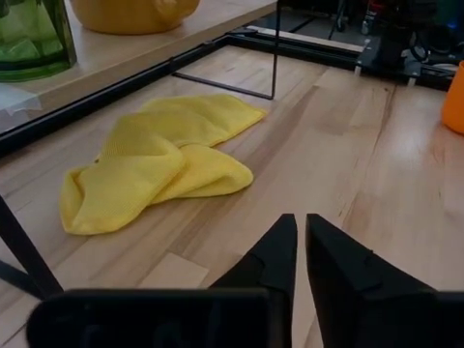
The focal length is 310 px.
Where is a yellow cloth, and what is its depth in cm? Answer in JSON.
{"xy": [159, 164], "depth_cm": 29.8}
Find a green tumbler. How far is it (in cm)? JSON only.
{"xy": [18, 43], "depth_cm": 18.1}
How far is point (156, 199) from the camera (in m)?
0.309
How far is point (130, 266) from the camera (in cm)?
26.6
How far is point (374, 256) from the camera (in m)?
0.073
